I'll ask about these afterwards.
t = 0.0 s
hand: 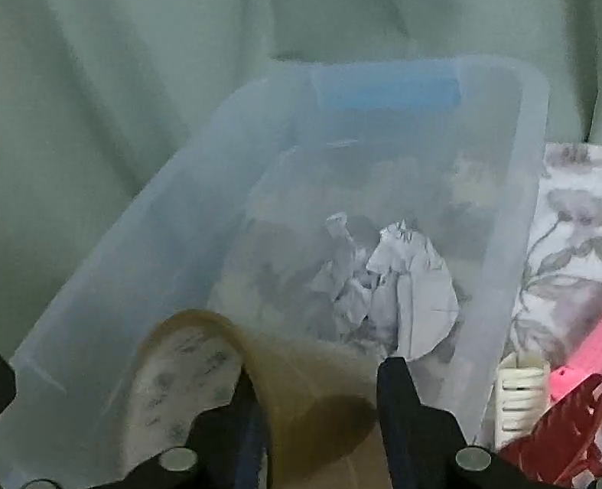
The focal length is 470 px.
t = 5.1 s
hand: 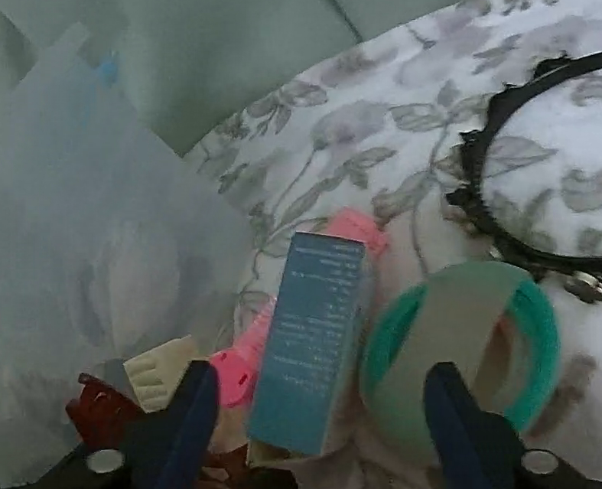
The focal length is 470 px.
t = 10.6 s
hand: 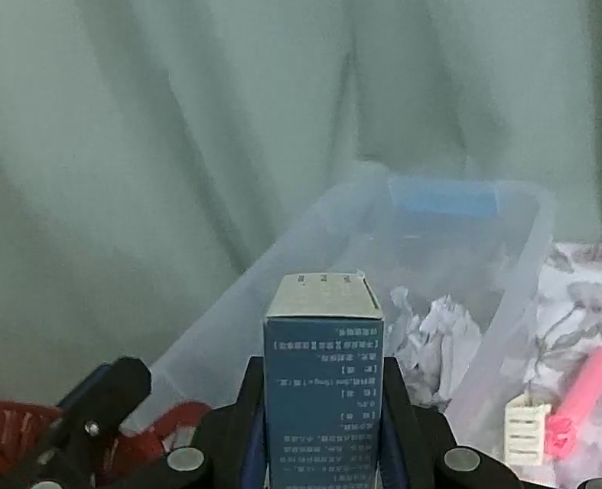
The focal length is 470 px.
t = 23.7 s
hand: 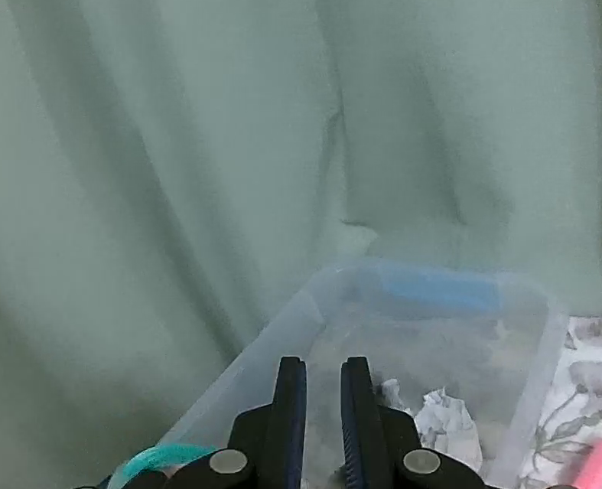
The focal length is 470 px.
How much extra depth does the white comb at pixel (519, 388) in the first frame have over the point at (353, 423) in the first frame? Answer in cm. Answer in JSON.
{"value_cm": 12.5}
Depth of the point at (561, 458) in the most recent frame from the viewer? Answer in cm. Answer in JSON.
{"value_cm": 33.1}
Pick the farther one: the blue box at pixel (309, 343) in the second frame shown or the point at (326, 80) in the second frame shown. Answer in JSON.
{"value": "point at (326, 80) in the second frame shown"}
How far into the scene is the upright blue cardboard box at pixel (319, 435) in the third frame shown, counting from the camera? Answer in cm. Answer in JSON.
{"value_cm": 10.2}
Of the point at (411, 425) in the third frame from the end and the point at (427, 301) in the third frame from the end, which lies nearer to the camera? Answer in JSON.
{"value": "point at (411, 425) in the third frame from the end"}
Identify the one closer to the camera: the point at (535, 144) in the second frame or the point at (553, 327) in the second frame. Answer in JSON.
{"value": "point at (553, 327) in the second frame"}
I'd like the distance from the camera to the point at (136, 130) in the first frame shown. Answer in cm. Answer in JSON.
{"value_cm": 42.3}
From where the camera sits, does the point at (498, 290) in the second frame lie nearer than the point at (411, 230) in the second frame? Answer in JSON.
{"value": true}
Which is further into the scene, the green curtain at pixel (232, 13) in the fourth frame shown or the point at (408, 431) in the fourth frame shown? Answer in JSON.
{"value": "green curtain at pixel (232, 13) in the fourth frame shown"}
